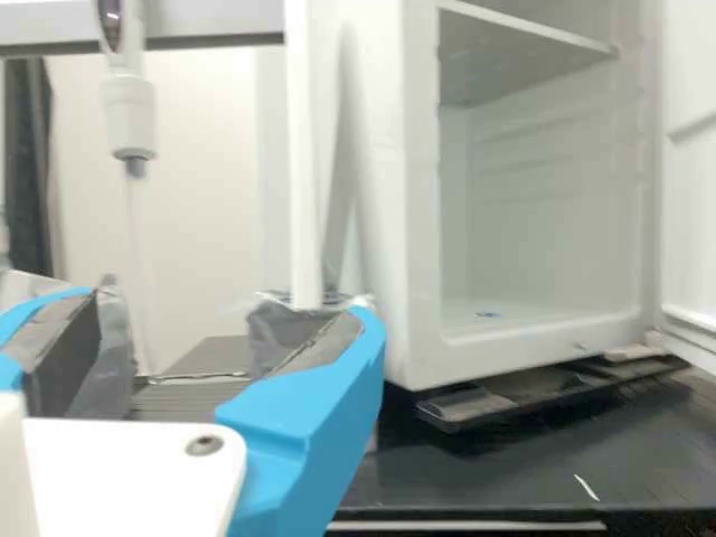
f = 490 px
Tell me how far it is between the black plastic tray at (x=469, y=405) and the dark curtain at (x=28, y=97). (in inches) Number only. 49.6
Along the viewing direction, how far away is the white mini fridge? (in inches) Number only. 26.0
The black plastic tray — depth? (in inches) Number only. 15.4
